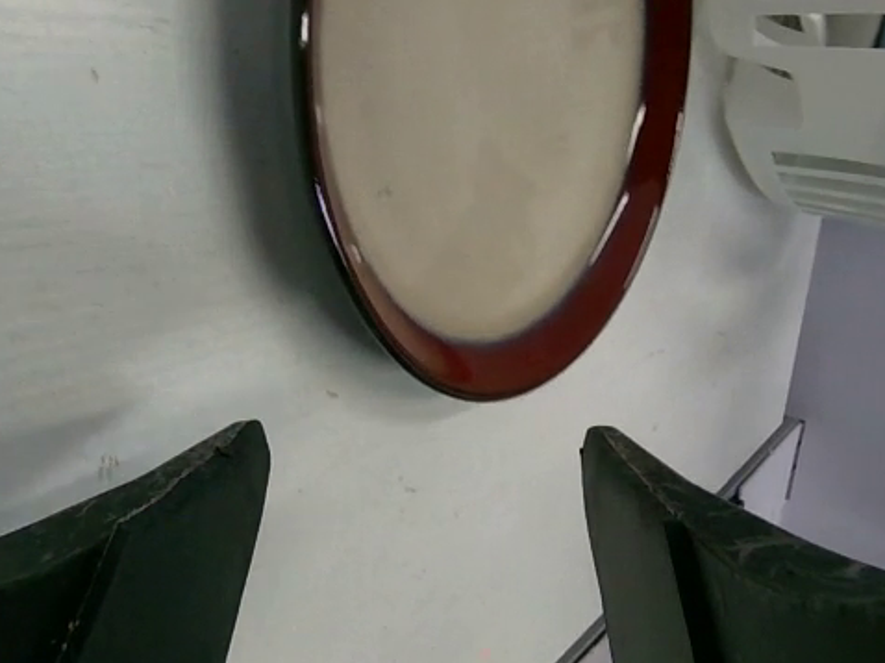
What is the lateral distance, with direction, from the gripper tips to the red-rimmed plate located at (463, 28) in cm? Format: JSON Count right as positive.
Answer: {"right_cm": 0.9}
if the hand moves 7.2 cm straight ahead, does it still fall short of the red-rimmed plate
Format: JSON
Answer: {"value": true}
